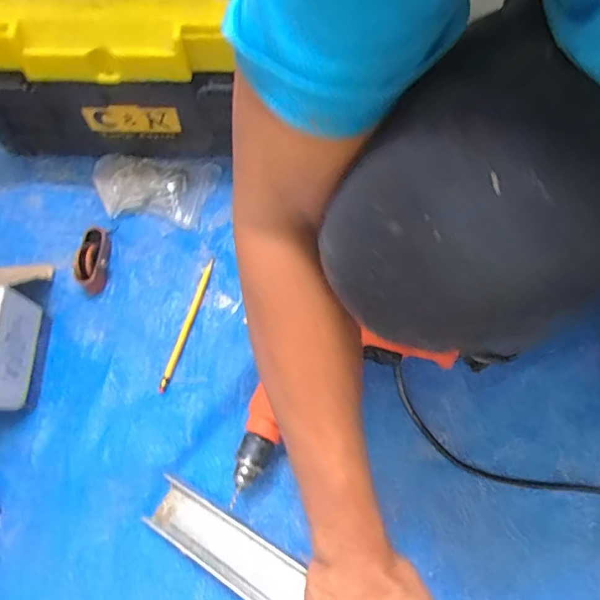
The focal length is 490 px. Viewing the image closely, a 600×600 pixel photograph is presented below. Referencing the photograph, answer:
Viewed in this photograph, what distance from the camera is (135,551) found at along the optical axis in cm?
48.1

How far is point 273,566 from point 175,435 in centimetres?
16.2

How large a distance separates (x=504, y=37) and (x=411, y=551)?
0.455 m

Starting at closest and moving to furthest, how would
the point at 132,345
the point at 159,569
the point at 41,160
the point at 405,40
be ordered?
the point at 405,40 → the point at 159,569 → the point at 132,345 → the point at 41,160

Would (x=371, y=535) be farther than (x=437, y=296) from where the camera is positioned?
Yes

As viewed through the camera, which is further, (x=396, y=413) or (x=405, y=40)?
(x=396, y=413)

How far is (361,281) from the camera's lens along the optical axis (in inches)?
9.22

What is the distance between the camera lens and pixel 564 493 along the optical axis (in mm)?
506

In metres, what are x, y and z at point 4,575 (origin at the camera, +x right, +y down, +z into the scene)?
(-0.286, 0.267, 0.470)

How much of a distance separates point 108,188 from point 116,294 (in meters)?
0.134

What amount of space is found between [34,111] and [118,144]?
100 mm

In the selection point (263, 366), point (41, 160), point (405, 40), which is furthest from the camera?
point (41, 160)

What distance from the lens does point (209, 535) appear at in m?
0.476

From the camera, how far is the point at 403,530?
0.491m

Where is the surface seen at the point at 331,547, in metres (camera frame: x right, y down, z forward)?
(0.024, 0.188, 0.368)

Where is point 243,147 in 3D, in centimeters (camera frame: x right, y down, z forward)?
(-3.3, -8.8, 27.8)

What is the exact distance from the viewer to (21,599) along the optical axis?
0.463 metres

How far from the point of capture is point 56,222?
1.966ft

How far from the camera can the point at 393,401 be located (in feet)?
1.718

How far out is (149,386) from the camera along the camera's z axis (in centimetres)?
53.4

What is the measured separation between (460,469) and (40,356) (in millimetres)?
477

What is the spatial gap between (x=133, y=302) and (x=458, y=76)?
0.446 meters
